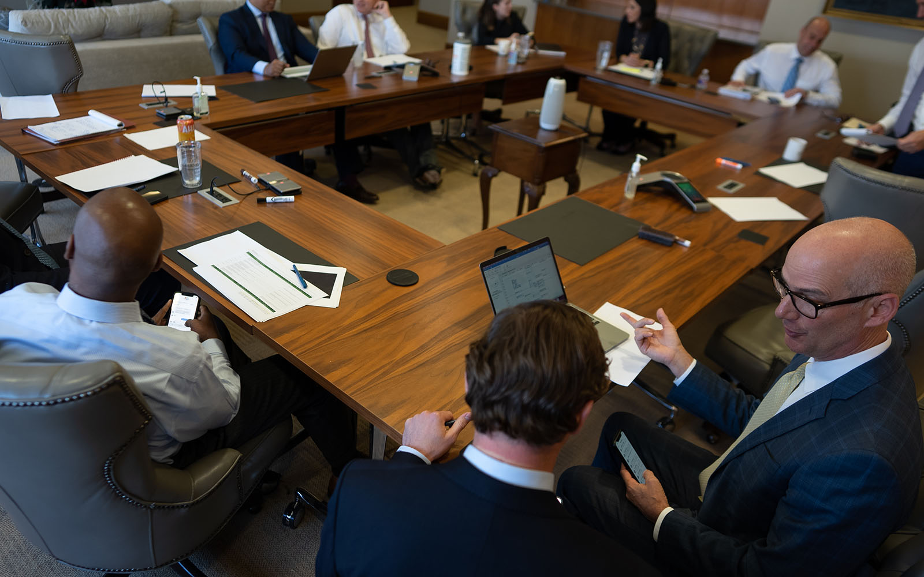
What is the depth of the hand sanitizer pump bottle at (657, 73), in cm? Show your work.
Endpoints: (662, 58), (655, 85)
Real size ≈ 21.0 cm
Size in pixels = √((662 − 655)² + (85 − 58)²) = 28 px
Focal length ≈ 610 px
Distance = focal length × real size / size in pixels = 610 × 21.0 / 28 = 457.5 cm
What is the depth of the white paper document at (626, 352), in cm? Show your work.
Endpoints: (607, 301), (628, 385)
Real size ≈ 23.1 cm
Size in pixels = √((628 − 607)² + (385 − 301)²) = 87 px
Distance = focal length × real size / size in pixels = 610 × 23.1 / 87 = 162.0 cm
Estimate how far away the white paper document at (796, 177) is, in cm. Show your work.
Endpoints: (758, 169), (827, 177)
Real size ≈ 35.3 cm
Size in pixels = √((827 − 758)² + (177 − 169)²) = 69 px
Distance = focal length × real size / size in pixels = 610 × 35.3 / 69 = 312.1 cm
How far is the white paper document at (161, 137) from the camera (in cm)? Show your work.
Endpoints: (124, 134), (209, 138)
Real size ≈ 36.7 cm
Size in pixels = √((209 − 124)² + (138 − 134)²) = 85 px
Distance = focal length × real size / size in pixels = 610 × 36.7 / 85 = 263.4 cm
